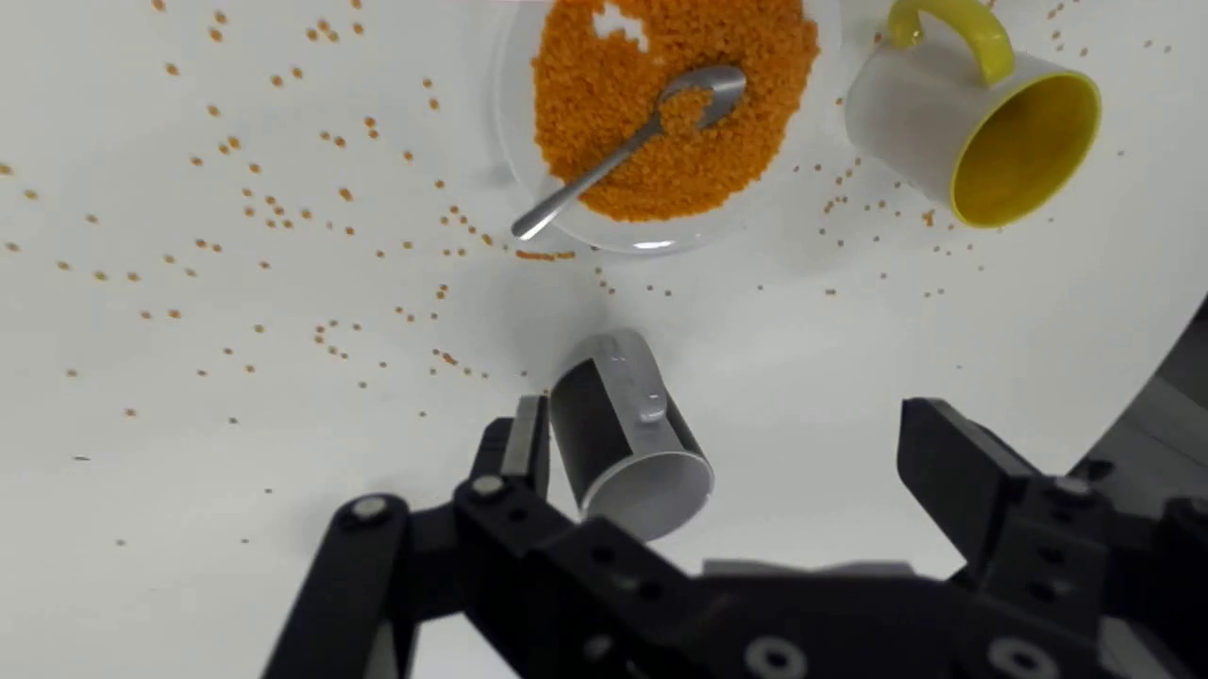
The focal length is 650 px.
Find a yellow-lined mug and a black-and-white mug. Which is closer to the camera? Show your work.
Yellow-lined mug: at (930, 117), depth: about 32.5 cm
Black-and-white mug: at (614, 425), depth: about 39.0 cm
Depths: 32.5 < 39.0
Answer: yellow-lined mug
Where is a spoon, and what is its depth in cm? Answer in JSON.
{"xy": [636, 144], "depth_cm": 34.5}
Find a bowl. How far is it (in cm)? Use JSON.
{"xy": [515, 103], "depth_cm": 32.0}
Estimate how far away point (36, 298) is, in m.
0.32
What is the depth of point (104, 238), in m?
0.31
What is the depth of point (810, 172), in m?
0.40
